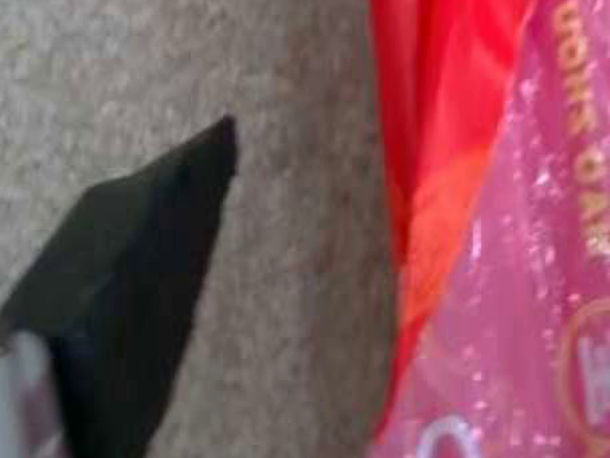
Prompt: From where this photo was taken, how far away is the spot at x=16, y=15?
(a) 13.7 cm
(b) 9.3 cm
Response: (a) 13.7 cm

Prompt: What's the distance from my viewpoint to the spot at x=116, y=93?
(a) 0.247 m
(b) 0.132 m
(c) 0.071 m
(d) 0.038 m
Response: (b) 0.132 m

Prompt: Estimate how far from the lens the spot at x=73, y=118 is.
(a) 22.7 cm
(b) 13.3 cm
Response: (b) 13.3 cm

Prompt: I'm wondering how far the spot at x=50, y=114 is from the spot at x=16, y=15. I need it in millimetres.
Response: 17 mm

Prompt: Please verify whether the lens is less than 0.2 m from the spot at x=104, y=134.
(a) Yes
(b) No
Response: (a) Yes

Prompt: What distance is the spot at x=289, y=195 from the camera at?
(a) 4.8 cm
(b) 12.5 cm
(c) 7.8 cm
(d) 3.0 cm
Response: (b) 12.5 cm

